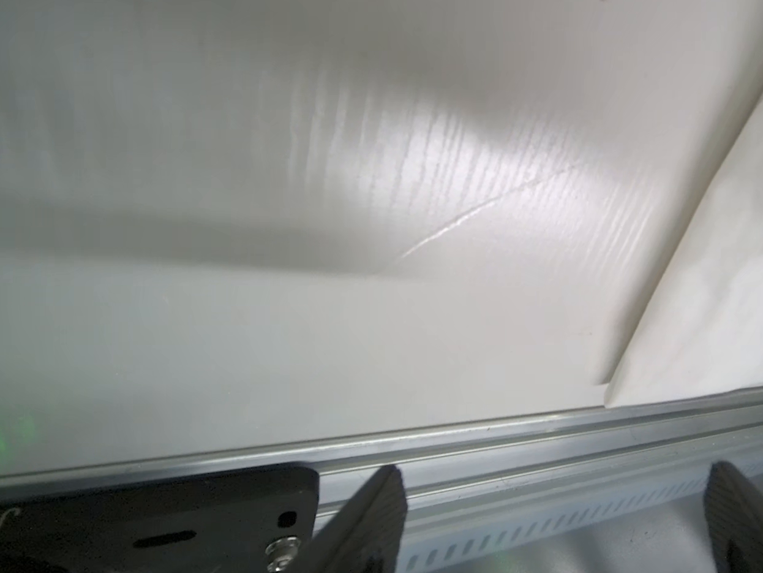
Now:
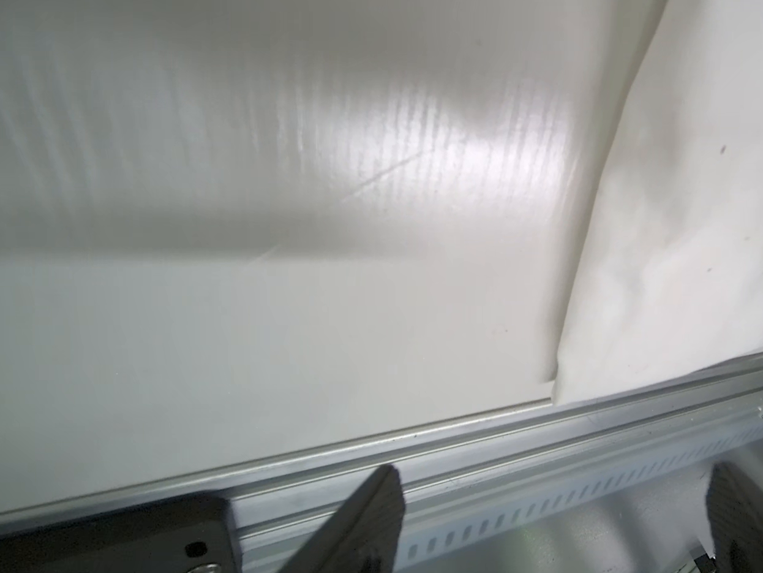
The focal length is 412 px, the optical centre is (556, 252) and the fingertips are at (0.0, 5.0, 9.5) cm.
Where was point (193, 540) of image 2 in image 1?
[288, 509]
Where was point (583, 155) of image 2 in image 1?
[686, 176]
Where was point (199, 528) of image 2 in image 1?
[296, 497]
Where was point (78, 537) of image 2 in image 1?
[192, 494]
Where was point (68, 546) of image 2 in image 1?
[183, 501]
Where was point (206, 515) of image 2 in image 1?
[304, 485]
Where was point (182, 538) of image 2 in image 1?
[279, 506]
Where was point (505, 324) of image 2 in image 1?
[587, 321]
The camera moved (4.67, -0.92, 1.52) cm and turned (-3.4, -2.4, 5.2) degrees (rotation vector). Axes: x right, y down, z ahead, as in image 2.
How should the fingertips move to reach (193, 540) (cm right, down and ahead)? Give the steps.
Match in image 1: (288, 509)
Lens distortion: small
Without the rotation = (288, 509) rotated by (3.4, 2.4, -5.2) degrees = (342, 491)
Parallax in x = 342 - 193 = 149 px
Pixels from centre = 342 - 556 = -214 px
Depth = (focal length * move right - pixels from centre * move ahead) / parallax = (412 * 4.67 - (-214) * 1.52) / 149 = (1924.04 - (-325.28)) / 149 = 2249.32 / 149 = 15.1 cm
Right of the camera ≈ -13.3 cm
Down from the camera ≈ 9.9 cm
From the fingertips = (right, down, depth) - fingertips = (-13.3, 9.9, 15.1) - (0.0, 5.0, 9.5) = (-13.3, 4.9, 5.6) cm
Would closing now pinch that exact spot? no
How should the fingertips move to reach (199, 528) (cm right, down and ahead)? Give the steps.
Match in image 1: (296, 497)
Lens distortion: small
Without the rotation = (296, 497) rotated by (3.4, 2.4, -5.2) degrees = (348, 480)
Parallax in x = 348 - 199 = 149 px
Pixels from centre = 348 - 556 = -208 px
Depth = (focal length * move right - pixels from centre * move ahead) / parallax = (412 * 4.67 - (-208) * 1.52) / 149 = (1924.04 - (-316.16)) / 149 = 2240.2 / 149 = 15.0 cm
Right of the camera ≈ -13.0 cm
Down from the camera ≈ 9.4 cm
From the fingertips = (right, down, depth) - fingertips = (-13.0, 9.4, 15.0) - (0.0, 5.0, 9.5) = (-13.0, 4.4, 5.5) cm
Would closing now pinch that exact spot? no
